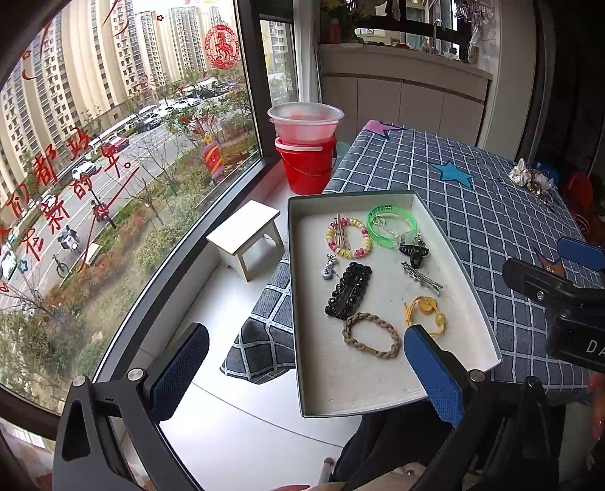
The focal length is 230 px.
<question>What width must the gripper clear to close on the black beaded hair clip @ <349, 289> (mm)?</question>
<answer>30 millimetres.</answer>
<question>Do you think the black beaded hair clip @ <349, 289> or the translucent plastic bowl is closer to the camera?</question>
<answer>The black beaded hair clip.</answer>
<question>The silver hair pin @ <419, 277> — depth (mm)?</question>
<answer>264 millimetres.</answer>
